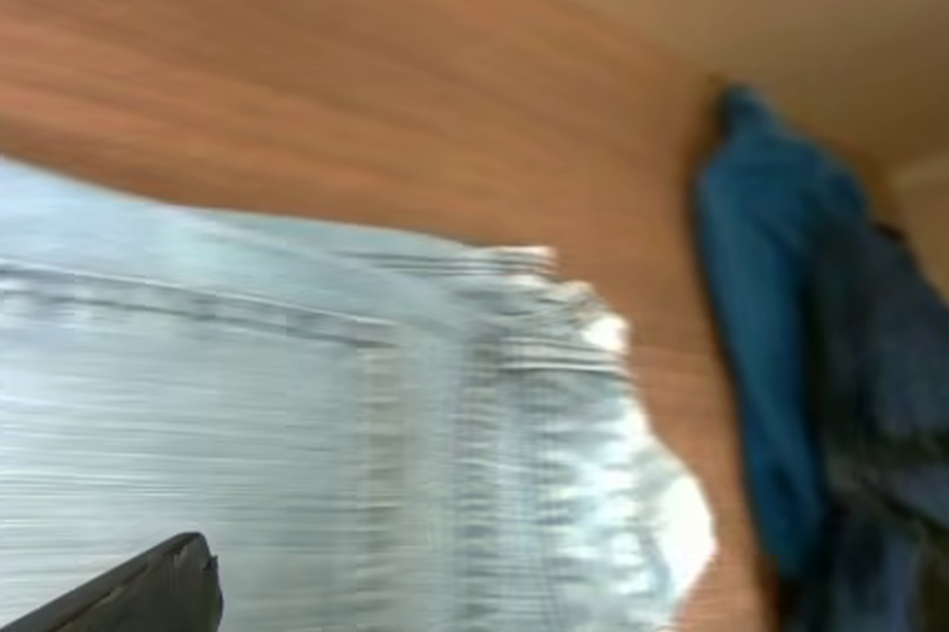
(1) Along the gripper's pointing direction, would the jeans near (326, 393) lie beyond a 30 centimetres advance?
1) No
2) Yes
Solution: 1
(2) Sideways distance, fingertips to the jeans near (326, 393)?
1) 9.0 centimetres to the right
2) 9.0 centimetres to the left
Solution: 2
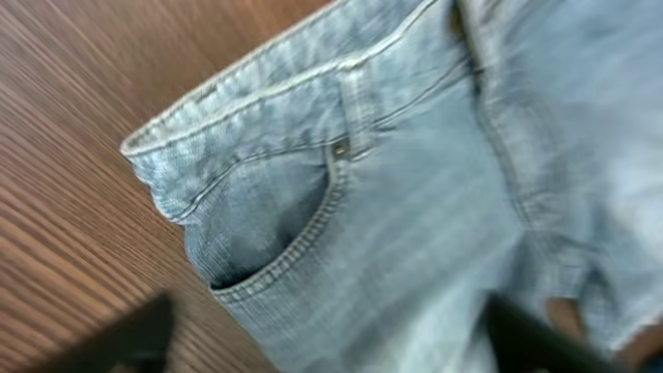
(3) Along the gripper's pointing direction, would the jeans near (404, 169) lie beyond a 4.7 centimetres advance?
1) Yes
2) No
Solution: 1
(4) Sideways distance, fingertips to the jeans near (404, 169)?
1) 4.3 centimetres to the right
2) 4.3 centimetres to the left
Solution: 1
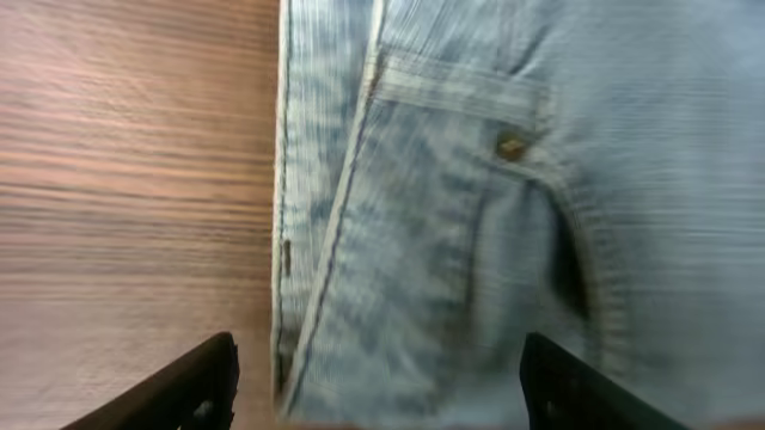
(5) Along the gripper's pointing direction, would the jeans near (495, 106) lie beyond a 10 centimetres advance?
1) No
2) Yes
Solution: 1
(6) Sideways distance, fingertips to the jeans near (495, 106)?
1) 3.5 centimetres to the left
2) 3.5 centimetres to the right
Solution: 2
